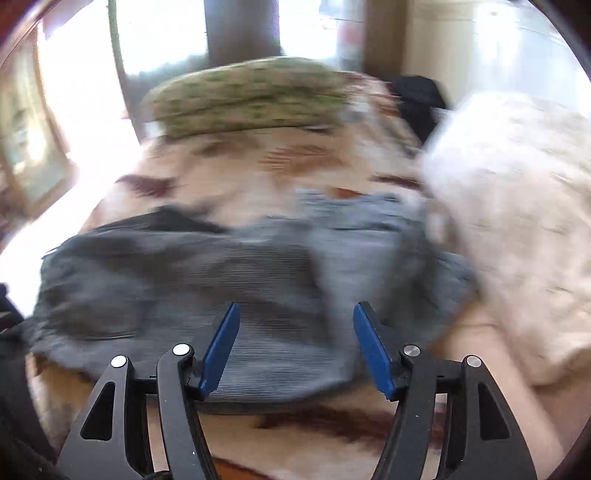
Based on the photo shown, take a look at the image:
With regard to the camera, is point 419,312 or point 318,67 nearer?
point 419,312

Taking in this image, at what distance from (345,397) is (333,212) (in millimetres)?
204

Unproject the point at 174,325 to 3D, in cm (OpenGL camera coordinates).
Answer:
(-11.3, -7.6, -18.5)

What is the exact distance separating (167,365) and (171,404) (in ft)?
0.059

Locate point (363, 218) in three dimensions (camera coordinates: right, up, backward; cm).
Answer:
(8.0, 3.1, -25.1)

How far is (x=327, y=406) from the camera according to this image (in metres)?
0.153

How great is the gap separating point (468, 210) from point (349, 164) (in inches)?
8.83

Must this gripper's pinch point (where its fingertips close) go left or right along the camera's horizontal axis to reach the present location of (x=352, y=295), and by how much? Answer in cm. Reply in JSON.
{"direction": "right", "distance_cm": 5.0}

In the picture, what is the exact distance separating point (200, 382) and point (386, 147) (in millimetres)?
465

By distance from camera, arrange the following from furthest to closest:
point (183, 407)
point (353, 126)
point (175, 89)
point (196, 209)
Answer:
point (353, 126), point (175, 89), point (196, 209), point (183, 407)

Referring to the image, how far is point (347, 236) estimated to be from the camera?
0.759 ft

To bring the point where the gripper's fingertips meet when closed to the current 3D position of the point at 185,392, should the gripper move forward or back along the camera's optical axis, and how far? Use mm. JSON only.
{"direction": "back", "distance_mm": 76}

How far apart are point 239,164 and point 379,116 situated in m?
0.356

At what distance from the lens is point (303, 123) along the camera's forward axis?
0.476 metres

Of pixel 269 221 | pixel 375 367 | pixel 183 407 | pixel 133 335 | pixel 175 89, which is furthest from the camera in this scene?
pixel 175 89

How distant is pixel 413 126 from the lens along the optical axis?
1.255 feet

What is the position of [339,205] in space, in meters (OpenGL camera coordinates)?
(0.058, 0.052, -0.285)

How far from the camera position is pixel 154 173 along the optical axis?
373 millimetres

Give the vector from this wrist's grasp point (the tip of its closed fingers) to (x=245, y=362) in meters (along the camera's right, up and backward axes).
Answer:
(-0.040, -0.056, -0.031)

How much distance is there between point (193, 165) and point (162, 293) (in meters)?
0.273

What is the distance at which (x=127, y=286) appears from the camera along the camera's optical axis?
0.199 m

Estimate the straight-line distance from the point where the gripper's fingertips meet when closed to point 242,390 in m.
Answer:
0.084

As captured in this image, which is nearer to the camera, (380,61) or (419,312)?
(419,312)

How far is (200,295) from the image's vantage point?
7.99 inches

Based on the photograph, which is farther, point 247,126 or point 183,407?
point 247,126

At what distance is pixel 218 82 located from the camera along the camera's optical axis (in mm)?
370

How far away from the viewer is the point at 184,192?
0.334 m
